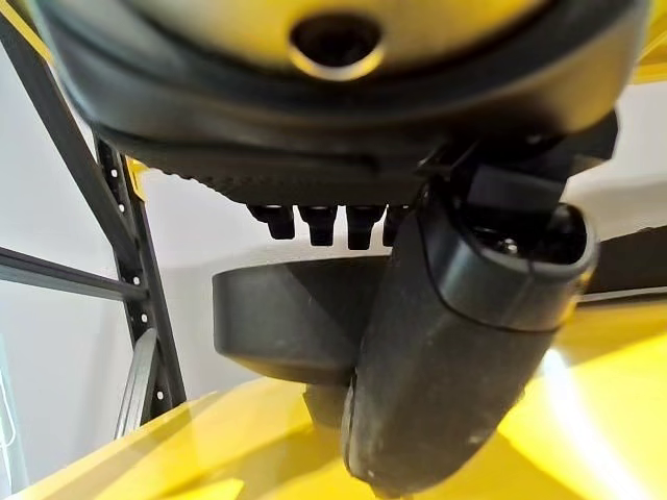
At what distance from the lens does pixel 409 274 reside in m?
0.068

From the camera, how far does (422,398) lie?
74 mm

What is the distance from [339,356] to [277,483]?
53 mm

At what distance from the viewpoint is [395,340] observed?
0.241ft

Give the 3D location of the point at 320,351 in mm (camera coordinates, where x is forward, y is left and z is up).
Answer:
(95, 8, -26)

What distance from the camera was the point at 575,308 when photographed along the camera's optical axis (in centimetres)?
24.6

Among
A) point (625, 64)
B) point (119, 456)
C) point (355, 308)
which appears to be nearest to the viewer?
point (625, 64)

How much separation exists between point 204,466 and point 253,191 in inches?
5.08

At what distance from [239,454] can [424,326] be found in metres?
0.118

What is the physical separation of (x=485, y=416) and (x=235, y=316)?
0.075 m

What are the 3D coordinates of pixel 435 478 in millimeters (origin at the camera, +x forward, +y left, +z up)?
(90, -26, -60)

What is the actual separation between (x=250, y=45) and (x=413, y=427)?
0.085 meters

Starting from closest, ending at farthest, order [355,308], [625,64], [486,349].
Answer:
[625,64] → [486,349] → [355,308]

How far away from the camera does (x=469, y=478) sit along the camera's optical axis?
103mm

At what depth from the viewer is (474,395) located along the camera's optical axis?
0.236 ft

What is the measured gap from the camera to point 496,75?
46 millimetres

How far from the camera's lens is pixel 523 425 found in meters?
0.128

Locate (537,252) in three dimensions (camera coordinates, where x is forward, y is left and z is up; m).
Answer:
(0.061, -0.037, 0.003)

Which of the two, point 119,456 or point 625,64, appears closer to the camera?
point 625,64

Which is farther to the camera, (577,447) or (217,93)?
(577,447)

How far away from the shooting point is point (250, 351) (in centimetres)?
9.8

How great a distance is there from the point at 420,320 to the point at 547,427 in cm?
10.0

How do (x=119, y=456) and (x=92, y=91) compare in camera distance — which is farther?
(x=119, y=456)
